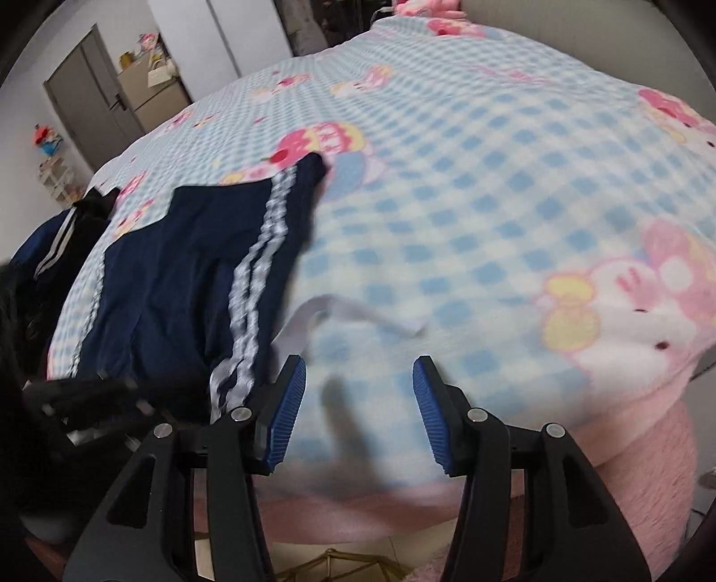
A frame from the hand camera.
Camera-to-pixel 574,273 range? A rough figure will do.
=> approximately 11 cm
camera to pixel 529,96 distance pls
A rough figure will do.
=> approximately 16 cm
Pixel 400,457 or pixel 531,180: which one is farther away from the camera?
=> pixel 531,180
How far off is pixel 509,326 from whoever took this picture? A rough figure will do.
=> approximately 11 cm
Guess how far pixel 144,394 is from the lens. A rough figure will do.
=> approximately 12 cm
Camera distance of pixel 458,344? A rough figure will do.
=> approximately 12 cm
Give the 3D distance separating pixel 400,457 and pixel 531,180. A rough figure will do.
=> approximately 18 cm
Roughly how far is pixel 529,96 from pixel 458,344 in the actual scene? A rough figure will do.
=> approximately 23 cm
